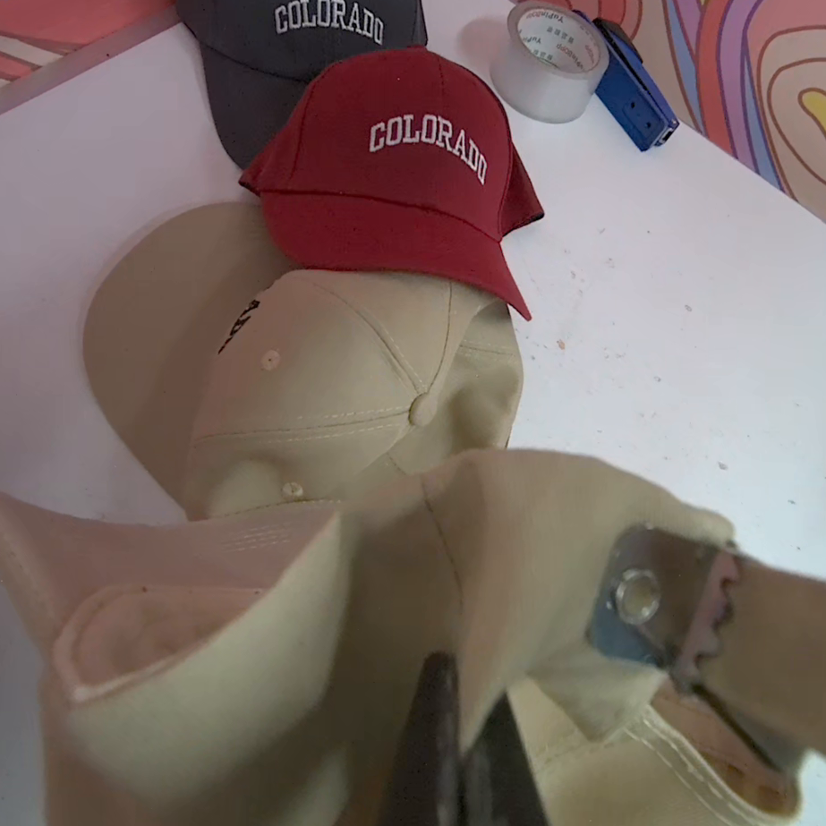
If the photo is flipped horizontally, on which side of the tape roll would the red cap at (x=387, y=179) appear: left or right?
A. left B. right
B.
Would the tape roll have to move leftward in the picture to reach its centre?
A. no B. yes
B.
